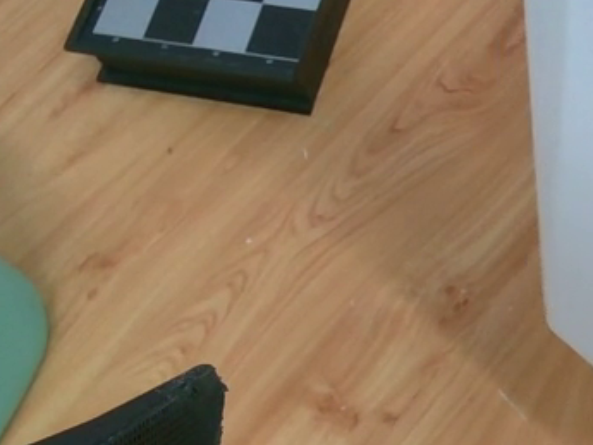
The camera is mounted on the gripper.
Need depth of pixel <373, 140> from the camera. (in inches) 18.1 inches
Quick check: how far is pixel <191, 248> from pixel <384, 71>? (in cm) 16.2 centimeters
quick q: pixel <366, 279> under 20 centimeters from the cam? no
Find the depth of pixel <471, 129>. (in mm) 440 millimeters
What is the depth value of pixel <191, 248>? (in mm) 471 millimeters
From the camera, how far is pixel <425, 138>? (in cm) 44.8 centimeters
